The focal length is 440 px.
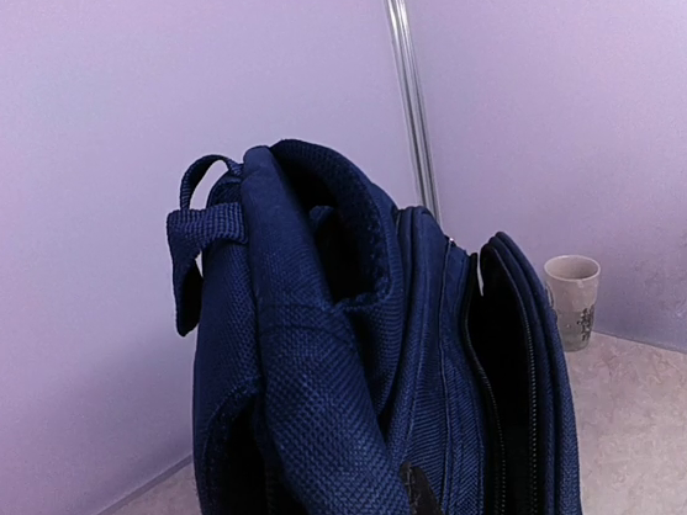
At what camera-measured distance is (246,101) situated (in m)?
0.609

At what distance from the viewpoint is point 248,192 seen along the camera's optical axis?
120mm

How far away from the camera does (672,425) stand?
1.420 ft

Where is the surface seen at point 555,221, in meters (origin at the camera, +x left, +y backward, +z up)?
(-0.389, -0.736, 0.069)

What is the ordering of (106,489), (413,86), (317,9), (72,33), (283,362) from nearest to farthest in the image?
(283,362), (72,33), (106,489), (317,9), (413,86)

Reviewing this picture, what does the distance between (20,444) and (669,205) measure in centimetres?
101.8

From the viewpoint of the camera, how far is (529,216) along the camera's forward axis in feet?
2.526

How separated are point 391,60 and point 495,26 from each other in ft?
0.720

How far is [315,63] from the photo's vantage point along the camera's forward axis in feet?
2.239

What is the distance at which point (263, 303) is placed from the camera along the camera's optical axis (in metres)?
0.083

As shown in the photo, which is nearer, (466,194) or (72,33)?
(72,33)

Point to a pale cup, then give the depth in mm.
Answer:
[572, 297], 598 mm

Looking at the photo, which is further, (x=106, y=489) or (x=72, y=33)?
(x=106, y=489)

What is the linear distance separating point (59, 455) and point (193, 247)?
1.869ft

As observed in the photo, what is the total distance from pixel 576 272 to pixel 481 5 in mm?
500

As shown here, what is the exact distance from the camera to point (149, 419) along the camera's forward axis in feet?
1.838

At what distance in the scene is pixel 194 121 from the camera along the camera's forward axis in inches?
22.01

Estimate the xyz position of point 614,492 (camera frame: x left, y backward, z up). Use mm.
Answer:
(-311, -381, -270)
